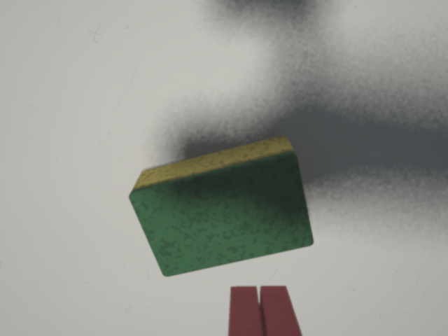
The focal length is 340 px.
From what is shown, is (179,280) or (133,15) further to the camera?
(179,280)

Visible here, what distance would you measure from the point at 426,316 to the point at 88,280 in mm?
277

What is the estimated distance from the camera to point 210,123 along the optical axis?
21.2 centimetres

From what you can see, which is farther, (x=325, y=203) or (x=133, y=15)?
(x=325, y=203)

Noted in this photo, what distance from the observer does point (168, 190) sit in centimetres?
19.3

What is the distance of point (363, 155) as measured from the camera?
221 millimetres

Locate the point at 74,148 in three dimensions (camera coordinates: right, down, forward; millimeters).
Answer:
(-97, -12, 219)

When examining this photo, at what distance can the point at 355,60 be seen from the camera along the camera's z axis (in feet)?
0.645

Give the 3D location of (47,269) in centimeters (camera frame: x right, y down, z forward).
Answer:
(-13.6, 7.8, 25.9)

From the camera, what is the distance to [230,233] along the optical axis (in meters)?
0.206

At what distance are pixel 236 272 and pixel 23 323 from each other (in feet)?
0.608

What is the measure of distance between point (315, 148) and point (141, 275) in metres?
0.162

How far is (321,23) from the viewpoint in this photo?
7.42 inches

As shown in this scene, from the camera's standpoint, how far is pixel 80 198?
23.4 centimetres

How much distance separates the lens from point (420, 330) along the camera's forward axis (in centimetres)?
28.7

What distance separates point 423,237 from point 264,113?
0.502 feet

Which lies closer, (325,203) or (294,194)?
(294,194)
